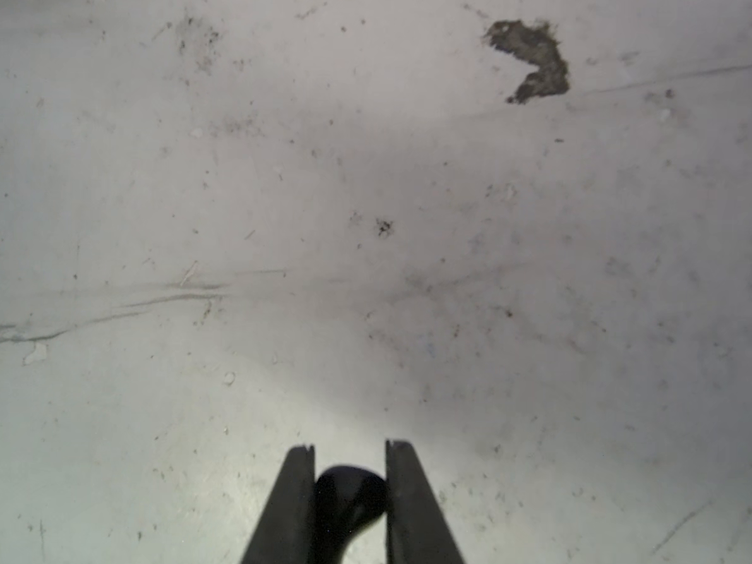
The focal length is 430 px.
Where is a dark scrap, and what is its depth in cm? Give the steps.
Position in the image: (534, 59)
Endpoints: (514, 20), (542, 97)
Span in pixels = √((542 - 514)² + (97 - 20)²) = 82 px
True span ≈ 2.7 cm
Depth = focal length × true span / span in pixels = 430 × 2.7 / 82 = 14.2 cm
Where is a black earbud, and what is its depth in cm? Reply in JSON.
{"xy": [347, 494], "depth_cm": 8.3}
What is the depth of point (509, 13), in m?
0.147
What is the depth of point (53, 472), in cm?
15.4
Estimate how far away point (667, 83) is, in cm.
13.8
